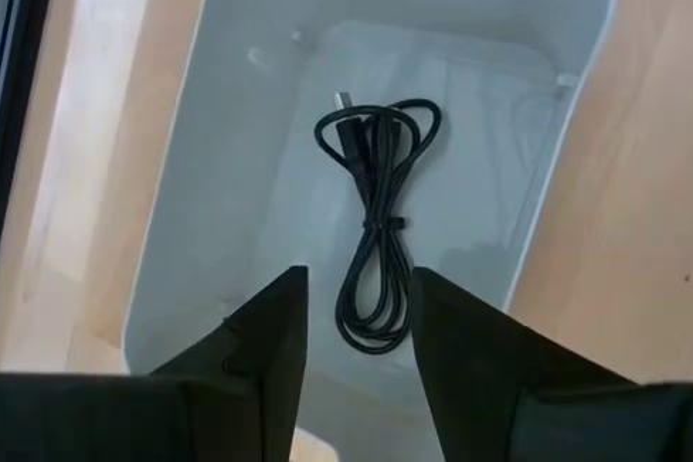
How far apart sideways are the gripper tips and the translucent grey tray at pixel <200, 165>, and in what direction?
I need to move sideways to line up with the translucent grey tray at pixel <200, 165>, and the move is 6.2 cm left.
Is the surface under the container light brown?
Yes, the surface is light brown.
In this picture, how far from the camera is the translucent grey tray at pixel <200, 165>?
Seen from the camera, the translucent grey tray at pixel <200, 165> lies at a depth of 20.4 cm.
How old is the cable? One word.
Unknown
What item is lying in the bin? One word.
Cable
